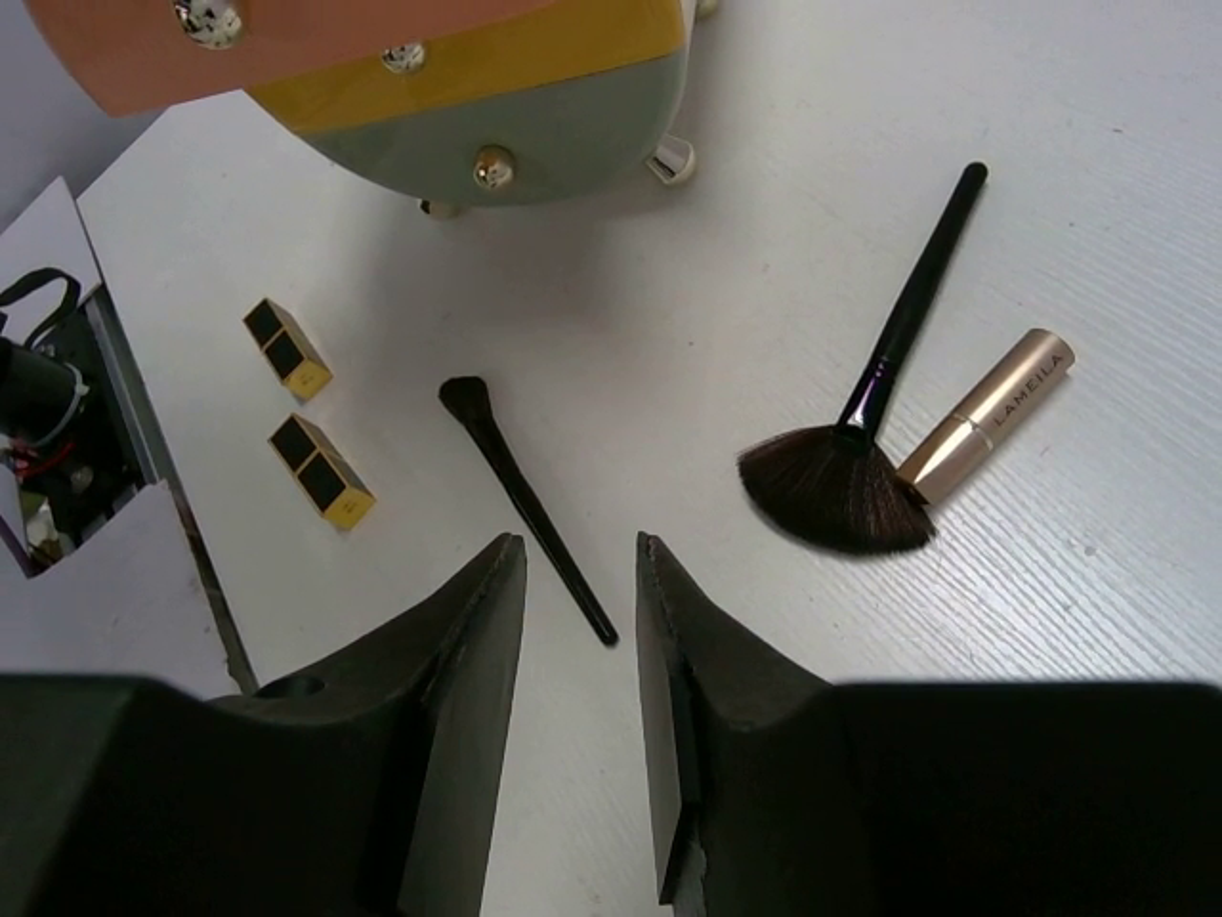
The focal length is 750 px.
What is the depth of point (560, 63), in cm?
32.2
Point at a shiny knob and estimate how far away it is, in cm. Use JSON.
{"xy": [493, 163], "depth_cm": 37.6}
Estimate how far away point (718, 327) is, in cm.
36.5
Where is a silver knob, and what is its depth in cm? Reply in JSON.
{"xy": [405, 65], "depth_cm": 31.8}
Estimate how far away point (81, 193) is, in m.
0.706
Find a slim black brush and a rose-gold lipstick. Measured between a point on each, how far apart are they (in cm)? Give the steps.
Slim black brush: at (825, 486), depth ~ 30.3 cm
Rose-gold lipstick: at (1037, 363), depth ~ 28.3 cm
Difference across the image ~ 8.9 cm
Depth difference = 30.3 - 28.3 = 2.0 cm
Distance = sqrt(difference across the image**2 + depth difference**2) = sqrt(8.9**2 + 2.0**2) = 9.1 cm
